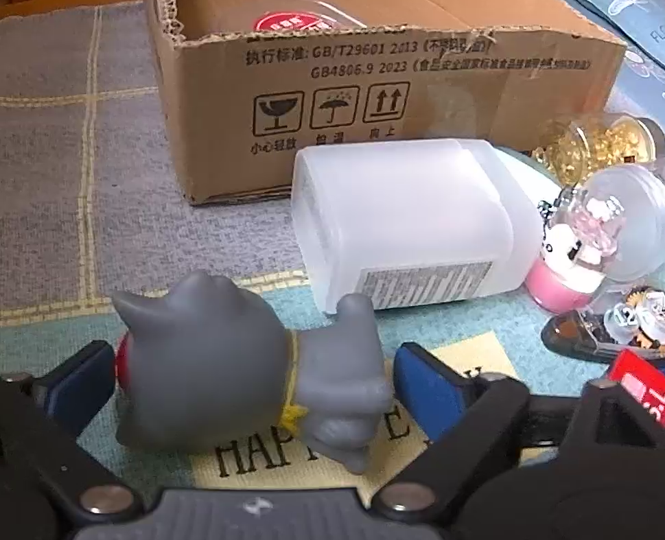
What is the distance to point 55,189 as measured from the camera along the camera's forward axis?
205 mm

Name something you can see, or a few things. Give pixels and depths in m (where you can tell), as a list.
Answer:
- white plastic bottle (407,220): 0.166 m
- open cardboard box (366,97): 0.200 m
- red-lidded container (298,22)

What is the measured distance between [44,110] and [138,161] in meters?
0.077

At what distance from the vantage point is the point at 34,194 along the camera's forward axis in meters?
0.200

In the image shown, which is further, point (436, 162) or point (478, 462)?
point (436, 162)

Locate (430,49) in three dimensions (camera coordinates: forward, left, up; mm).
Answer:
(194, -42, 89)

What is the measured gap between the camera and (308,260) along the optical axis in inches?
7.65

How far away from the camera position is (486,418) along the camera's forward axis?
0.087 meters

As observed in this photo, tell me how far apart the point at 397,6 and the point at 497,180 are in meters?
0.273

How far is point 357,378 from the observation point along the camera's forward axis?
124 millimetres

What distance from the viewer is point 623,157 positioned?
0.243m

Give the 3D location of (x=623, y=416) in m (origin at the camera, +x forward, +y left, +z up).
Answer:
(0.085, -0.057, -0.029)

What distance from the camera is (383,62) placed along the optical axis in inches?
7.48

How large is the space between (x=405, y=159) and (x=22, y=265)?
15.3 cm

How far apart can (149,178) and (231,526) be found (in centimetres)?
19.3

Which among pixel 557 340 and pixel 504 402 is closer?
pixel 504 402

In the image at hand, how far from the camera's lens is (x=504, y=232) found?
0.177m
